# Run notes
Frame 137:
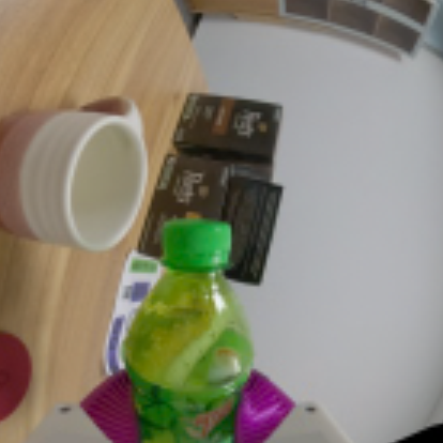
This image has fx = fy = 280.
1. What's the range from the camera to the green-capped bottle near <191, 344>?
Roughly 9 cm.
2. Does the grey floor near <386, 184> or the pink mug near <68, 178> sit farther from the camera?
The grey floor is further.
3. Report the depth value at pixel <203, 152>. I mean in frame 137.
The depth is 39 cm.
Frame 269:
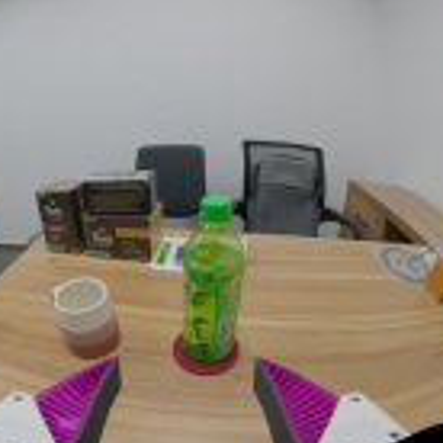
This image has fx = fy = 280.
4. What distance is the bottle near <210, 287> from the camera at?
Roughly 27 cm from the viewpoint.
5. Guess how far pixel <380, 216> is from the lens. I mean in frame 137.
Roughly 144 cm.
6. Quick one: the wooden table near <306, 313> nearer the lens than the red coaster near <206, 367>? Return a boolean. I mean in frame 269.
False
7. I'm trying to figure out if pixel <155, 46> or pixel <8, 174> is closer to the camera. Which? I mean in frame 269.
Looks like pixel <155, 46>.
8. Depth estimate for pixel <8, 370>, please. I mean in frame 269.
That's 25 cm.
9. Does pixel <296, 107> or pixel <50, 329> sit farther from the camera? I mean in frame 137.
I'd go with pixel <296, 107>.
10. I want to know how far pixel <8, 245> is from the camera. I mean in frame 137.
15 cm, roughly.
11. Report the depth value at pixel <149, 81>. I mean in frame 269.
It's about 145 cm away.
